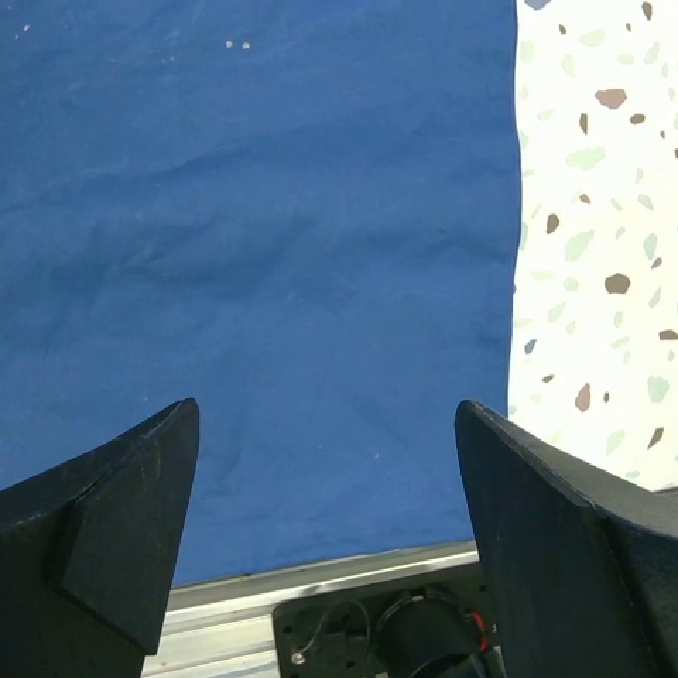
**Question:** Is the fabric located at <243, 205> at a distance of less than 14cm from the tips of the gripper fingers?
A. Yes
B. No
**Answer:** B

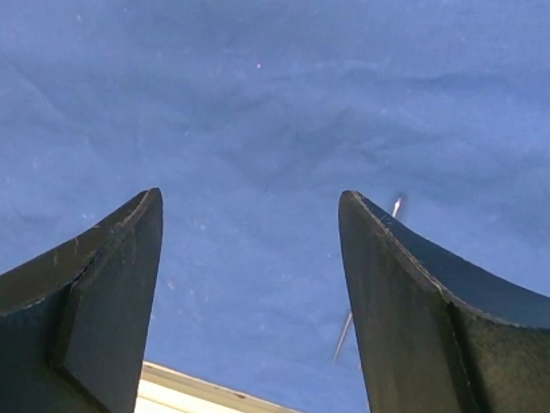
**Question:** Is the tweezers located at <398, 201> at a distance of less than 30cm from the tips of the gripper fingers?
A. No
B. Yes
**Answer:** B

